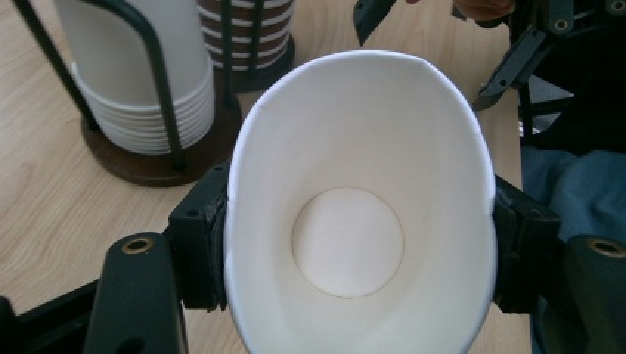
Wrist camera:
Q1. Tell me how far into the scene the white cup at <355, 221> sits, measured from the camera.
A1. 134 millimetres, roughly.

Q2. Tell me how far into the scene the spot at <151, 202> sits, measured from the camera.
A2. 207 millimetres, roughly.

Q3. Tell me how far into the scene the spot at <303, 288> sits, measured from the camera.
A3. 113 millimetres, roughly.

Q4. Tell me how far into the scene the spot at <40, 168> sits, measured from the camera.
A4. 203 millimetres, roughly.

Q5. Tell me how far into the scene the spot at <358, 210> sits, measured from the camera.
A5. 136 millimetres, roughly.

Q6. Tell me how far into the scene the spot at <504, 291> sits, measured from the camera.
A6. 73 millimetres, roughly.

